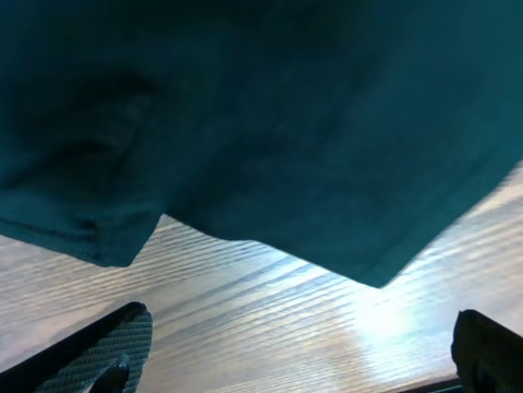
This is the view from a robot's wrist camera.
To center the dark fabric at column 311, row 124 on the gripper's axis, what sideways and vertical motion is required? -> It's 0.1 in to the right and 1.5 in up.
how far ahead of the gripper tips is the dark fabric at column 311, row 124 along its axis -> The dark fabric at column 311, row 124: 2.2 in.
